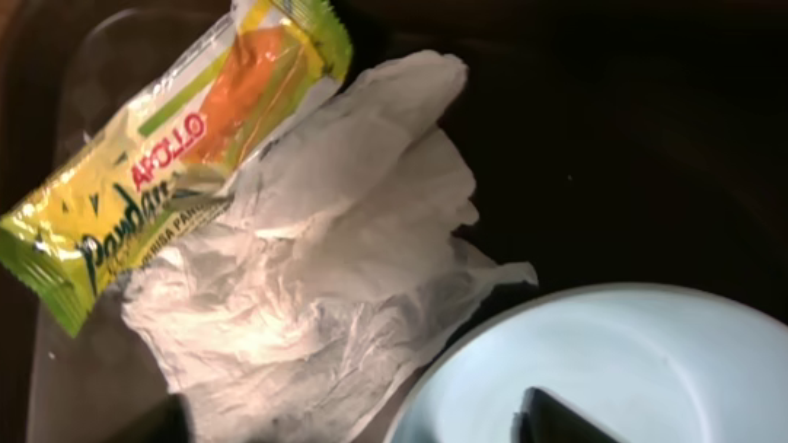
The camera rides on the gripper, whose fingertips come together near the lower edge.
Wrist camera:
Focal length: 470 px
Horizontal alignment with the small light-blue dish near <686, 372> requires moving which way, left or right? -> Right.
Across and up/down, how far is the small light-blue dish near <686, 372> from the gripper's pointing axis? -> Right 105 mm; down 21 mm.
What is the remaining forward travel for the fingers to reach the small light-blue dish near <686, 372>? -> Approx. 47 mm.
